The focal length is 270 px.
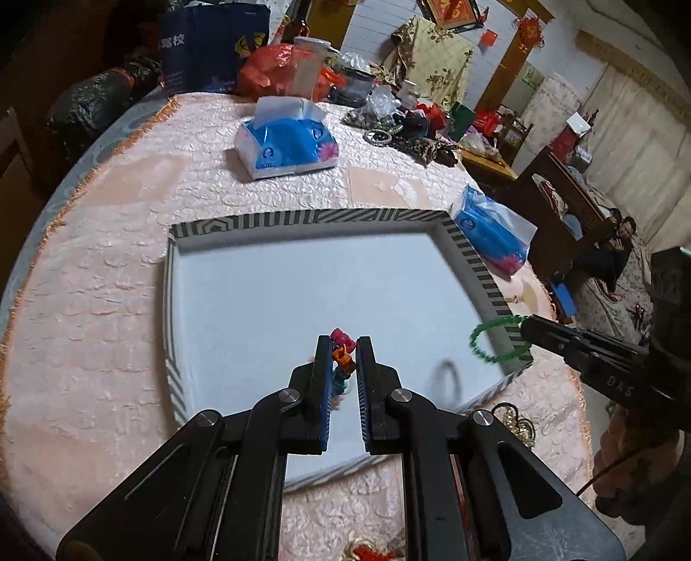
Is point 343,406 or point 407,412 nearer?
point 407,412

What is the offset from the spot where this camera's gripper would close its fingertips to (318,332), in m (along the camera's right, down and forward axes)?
(-0.020, 0.008, 0.096)

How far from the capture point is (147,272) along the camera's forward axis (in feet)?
0.68

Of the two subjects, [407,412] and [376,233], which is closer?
[407,412]

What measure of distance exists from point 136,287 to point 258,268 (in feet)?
0.41

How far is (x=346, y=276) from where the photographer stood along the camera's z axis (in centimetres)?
26.9

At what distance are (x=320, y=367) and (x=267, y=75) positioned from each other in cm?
61.0

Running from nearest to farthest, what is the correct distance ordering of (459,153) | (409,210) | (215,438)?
1. (215,438)
2. (409,210)
3. (459,153)

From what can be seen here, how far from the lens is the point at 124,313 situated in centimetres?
18.0

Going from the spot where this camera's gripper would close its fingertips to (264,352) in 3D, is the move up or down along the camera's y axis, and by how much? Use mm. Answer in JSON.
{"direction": "down", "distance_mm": 22}

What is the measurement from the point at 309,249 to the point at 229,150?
0.750 ft

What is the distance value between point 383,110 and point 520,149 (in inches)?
129.12

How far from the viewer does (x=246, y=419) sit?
0.07m

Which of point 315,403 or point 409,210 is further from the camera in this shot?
point 409,210

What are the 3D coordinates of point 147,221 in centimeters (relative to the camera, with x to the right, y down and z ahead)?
(-22.2, -7.0, 23.8)

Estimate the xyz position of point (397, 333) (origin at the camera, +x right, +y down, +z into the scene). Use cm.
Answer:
(5.4, 4.9, 24.8)

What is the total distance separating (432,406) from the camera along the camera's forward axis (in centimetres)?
7.3

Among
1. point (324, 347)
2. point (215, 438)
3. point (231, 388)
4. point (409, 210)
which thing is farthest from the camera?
point (409, 210)

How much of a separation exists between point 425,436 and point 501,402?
9.81 inches

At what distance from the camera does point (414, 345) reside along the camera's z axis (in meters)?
0.25

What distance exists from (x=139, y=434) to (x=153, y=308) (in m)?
0.11

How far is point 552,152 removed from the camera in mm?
649

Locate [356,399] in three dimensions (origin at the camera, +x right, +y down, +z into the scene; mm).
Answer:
(12, 96, 203)

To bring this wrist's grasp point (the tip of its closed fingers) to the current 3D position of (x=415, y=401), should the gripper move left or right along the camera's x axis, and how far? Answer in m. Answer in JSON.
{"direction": "right", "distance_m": 0.023}

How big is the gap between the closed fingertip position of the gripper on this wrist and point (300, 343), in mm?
94

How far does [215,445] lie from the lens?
0.06 metres

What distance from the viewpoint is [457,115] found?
5.089 ft
